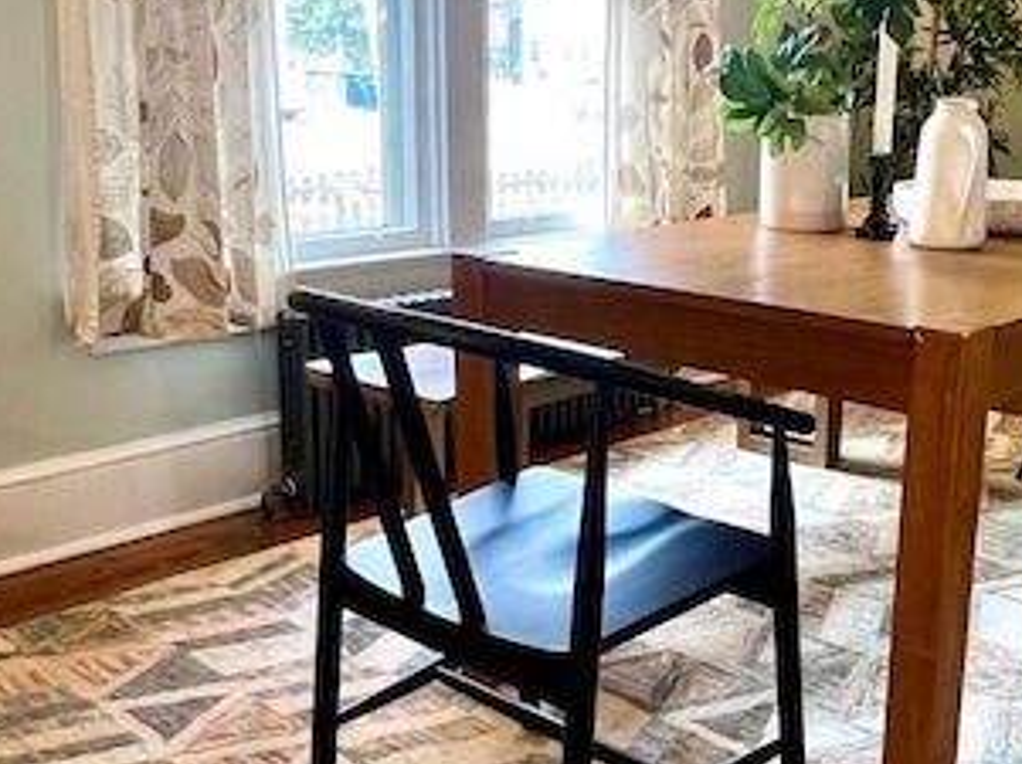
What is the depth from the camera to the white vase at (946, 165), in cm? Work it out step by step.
Edge pixels: (952, 97), (944, 251)
Real span across the line of sight ≈ 26.0 cm
Apparent span = √((952 - 944)² + (251 - 97)²) = 154 px
Focal length ≈ 1300 px
Depth = focal length · real span / apparent span = 1300 · 26.0 / 154 = 219.5 cm
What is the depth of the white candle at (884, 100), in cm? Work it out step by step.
Edge pixels: (889, 35), (880, 157)
Real span across the line of sight ≈ 19.8 cm
Apparent span = √((889 - 880)² + (157 - 35)²) = 122 px
Depth = focal length · real span / apparent span = 1300 · 19.8 / 122 = 211.0 cm
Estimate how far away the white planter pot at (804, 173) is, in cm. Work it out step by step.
Edge pixels: (812, 116), (812, 234)
Real span across the line of sight ≈ 21.7 cm
Apparent span = 234 - 116 = 118 px
Depth = focal length · real span / apparent span = 1300 · 21.7 / 118 = 239.1 cm
